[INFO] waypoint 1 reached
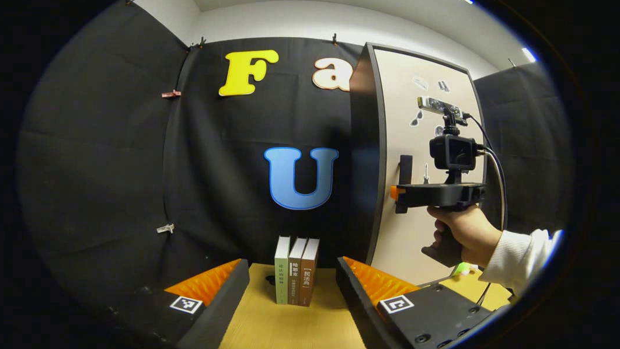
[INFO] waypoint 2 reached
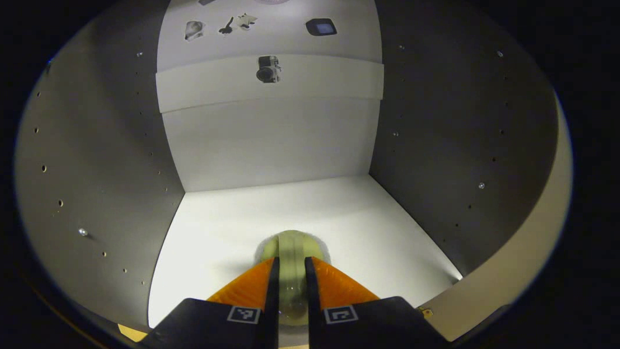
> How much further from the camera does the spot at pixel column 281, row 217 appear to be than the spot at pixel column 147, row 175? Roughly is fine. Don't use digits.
Four inches
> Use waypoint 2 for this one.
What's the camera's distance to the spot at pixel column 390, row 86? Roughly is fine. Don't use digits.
Ten inches
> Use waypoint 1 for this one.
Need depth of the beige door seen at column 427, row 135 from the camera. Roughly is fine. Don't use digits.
Fifteen inches
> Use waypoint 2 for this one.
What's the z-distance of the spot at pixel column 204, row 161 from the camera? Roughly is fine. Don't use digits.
Eleven inches
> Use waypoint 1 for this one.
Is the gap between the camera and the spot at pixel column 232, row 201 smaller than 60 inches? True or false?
True
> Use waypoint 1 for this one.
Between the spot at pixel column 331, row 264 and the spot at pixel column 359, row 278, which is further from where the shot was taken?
The spot at pixel column 331, row 264
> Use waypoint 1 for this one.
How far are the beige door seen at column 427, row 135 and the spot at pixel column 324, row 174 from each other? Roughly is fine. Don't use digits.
Twenty inches
